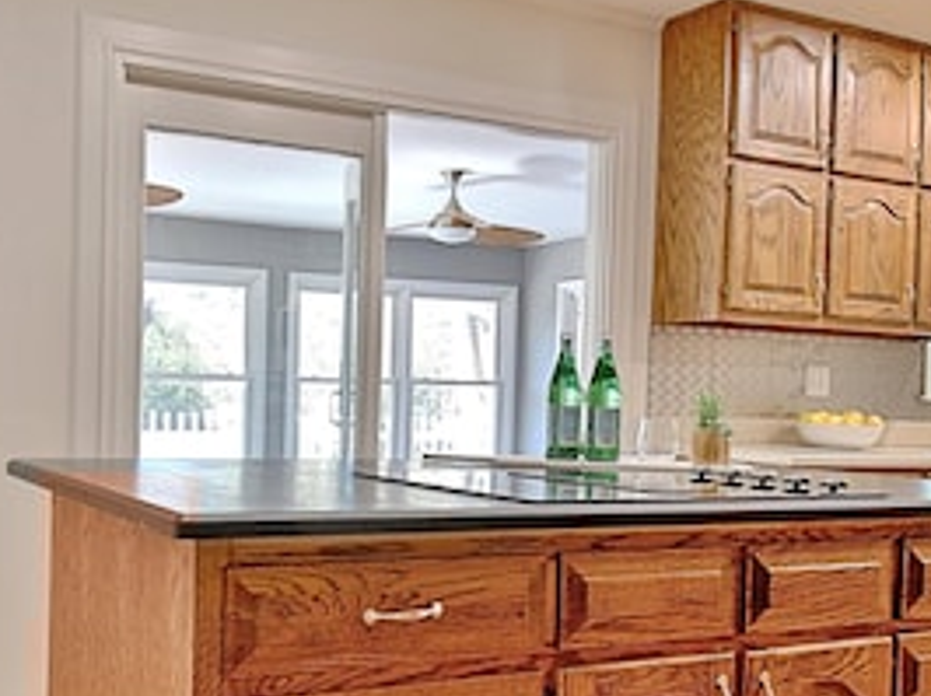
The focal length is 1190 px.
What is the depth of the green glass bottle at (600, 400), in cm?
247.3
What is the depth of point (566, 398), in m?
2.510
